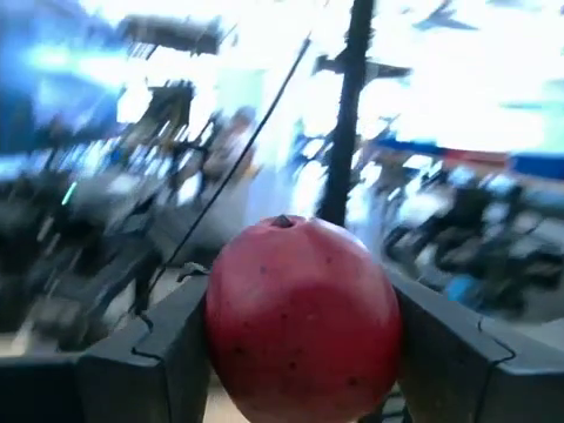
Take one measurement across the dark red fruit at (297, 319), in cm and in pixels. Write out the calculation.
Real size ≈ 4.2 cm
Edges: (206, 319), (400, 319)
Apparent size = 400 − 206 = 194 px
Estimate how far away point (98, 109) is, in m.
1.206
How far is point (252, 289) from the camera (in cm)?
7.6
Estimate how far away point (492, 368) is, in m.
0.060
